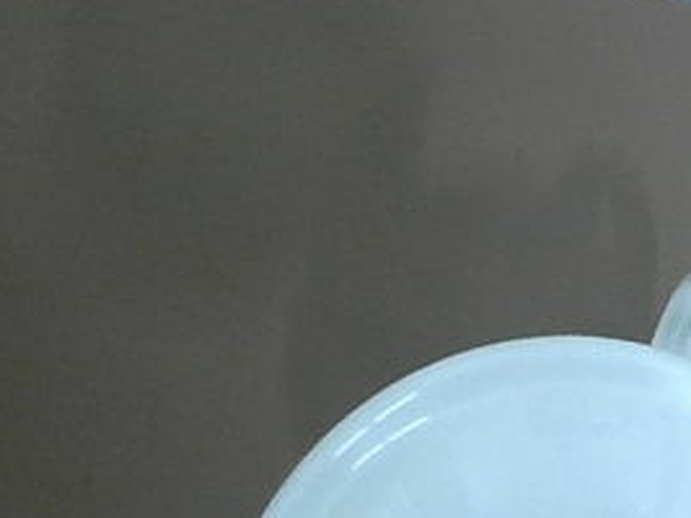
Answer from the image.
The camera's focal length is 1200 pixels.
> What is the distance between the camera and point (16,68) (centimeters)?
It's about 39.1 cm away.
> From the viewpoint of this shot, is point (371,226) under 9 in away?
No.
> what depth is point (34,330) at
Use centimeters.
Looks like 39.1 cm.
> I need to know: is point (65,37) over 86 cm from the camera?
No.
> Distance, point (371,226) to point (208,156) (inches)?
It's about 2.2 in.
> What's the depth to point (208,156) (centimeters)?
Estimated at 38.7 cm.
